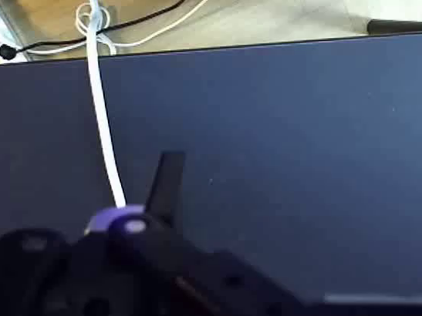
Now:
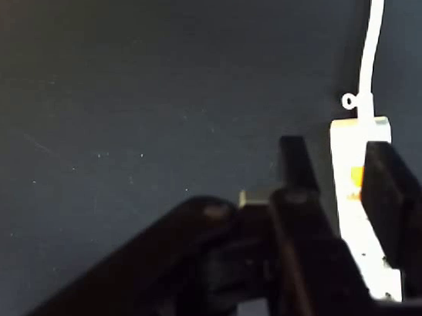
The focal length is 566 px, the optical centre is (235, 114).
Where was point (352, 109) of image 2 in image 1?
hidden
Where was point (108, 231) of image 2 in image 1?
out of view
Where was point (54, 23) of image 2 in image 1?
out of view
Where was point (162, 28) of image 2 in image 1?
out of view
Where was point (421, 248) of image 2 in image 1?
on the gripper
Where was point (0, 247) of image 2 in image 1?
out of view
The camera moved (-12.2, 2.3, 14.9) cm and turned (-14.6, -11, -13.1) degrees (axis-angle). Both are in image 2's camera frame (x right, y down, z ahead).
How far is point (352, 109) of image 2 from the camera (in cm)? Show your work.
In image 1: hidden, so can't triangulate
Depth by eye ≈ 50.5 cm
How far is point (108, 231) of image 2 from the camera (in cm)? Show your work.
In image 1: out of view, so can't triangulate
Depth by eye ≈ 61.5 cm
